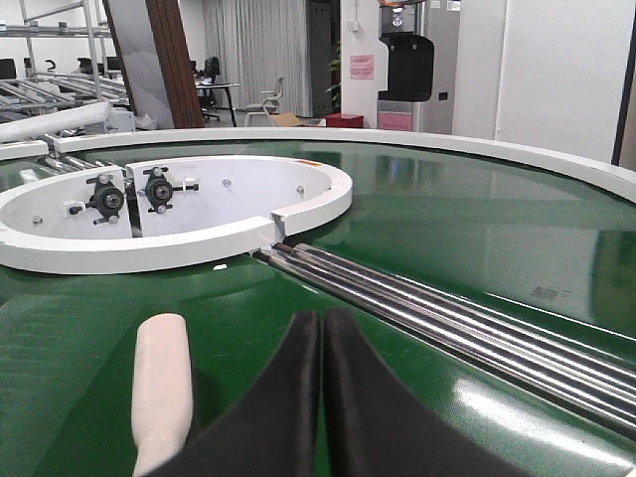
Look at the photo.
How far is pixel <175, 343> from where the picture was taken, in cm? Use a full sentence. Along the camera's viewing axis, pixel <175, 343> is 37.4 centimetres out.
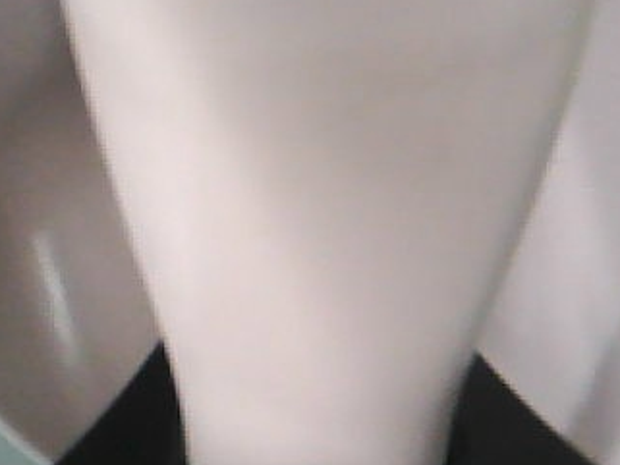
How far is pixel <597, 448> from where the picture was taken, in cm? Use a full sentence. Along the camera's viewing axis, pixel <597, 448> is 18.5 centimetres out.
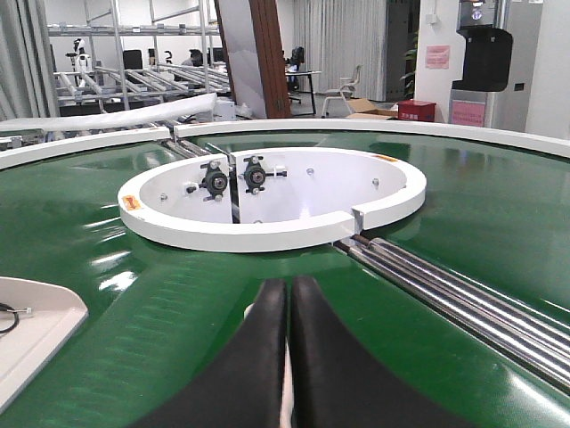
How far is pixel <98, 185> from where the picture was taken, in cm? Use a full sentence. Along the camera's viewing axis, pixel <98, 185> is 105.6 centimetres out.
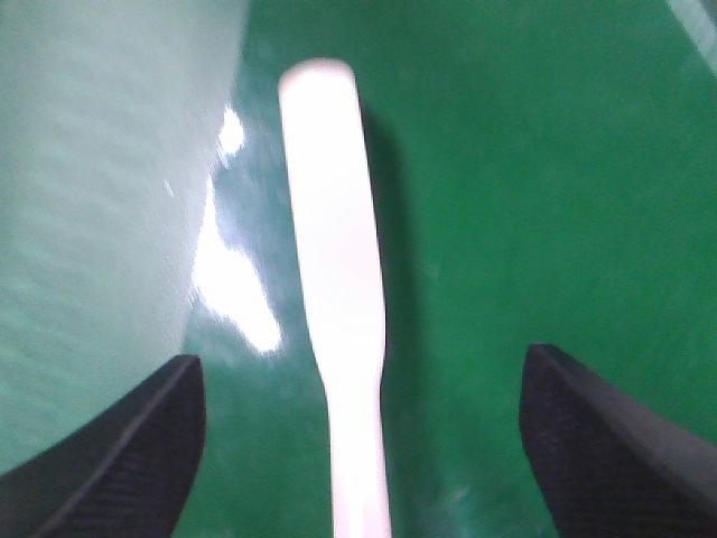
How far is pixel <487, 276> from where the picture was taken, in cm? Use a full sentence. Along the camera's viewing axis, pixel <487, 276> is 31.6 centimetres out.
